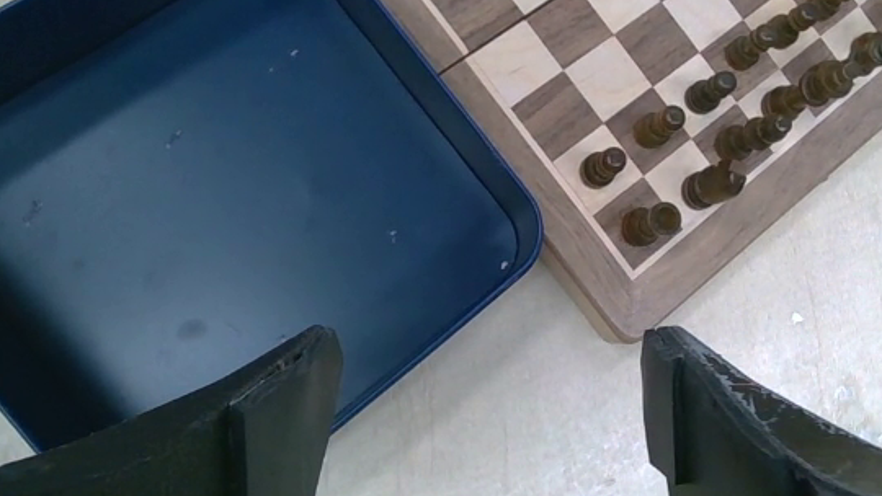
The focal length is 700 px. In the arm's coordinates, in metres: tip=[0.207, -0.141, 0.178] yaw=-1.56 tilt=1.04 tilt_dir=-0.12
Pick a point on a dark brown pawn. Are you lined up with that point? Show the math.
Dark brown pawn: pixel (649, 224)
Where the gripper would land if it went straight down: (444, 350)
Error right in the image: about 0.082 m
Error up in the image: about 0.051 m
Image right, in the arm's axes = (cos(yaw), sin(yaw)) = (cos(-1.56), sin(-1.56)) = (0.011, -1.000)
Image up, in the arm's axes = (-sin(yaw), cos(yaw)) = (1.000, 0.011)
Move = error right * image right + error up * image up = 0.082 * (0.011, -1.000) + 0.051 * (1.000, 0.011) = (0.052, -0.081) m
Target = tip + move = (0.207, -0.141) + (0.052, -0.081) = (0.259, -0.222) m
Length of the move = sqrt(0.052^2 + (-0.081)^2) = 0.096 m
Lined up (within 0.02 m)? 0.096 >= 0.02, so no
